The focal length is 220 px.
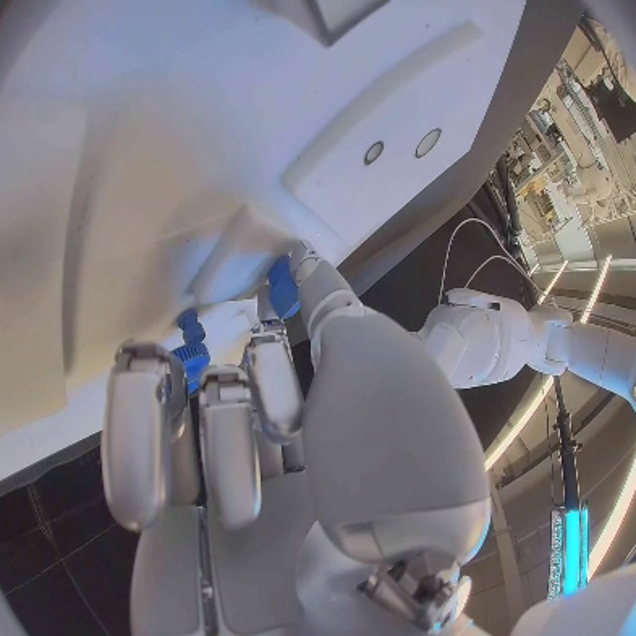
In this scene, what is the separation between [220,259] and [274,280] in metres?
0.04

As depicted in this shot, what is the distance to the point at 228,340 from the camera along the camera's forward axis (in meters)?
0.20

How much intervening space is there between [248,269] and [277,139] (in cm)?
6.0

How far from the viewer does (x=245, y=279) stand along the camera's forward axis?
12.0 centimetres

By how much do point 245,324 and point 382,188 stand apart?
15.2cm

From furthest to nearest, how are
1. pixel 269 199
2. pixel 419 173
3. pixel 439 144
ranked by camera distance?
pixel 419 173
pixel 439 144
pixel 269 199

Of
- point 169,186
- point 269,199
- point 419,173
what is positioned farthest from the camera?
point 419,173

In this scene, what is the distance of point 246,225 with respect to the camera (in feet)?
0.30

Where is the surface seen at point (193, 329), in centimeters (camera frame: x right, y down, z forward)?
(-7.3, 0.4, 11.6)

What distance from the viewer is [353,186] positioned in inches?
4.48

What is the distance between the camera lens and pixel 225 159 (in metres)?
0.06

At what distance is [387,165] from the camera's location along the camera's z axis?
114mm

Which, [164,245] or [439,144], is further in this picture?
[439,144]

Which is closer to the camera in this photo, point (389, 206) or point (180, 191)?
point (180, 191)

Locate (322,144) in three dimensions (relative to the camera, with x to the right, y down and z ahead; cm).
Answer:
(0.2, -5.7, 8.0)

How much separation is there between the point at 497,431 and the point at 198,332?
5.053 feet

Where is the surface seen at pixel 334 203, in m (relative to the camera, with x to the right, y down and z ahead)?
(0.009, -0.052, 0.117)

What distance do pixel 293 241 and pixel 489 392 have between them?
136.6cm

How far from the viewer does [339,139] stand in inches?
3.08

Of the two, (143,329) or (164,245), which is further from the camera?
(143,329)

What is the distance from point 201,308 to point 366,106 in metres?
0.12

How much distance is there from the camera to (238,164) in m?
0.07

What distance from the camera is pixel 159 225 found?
0.06 m
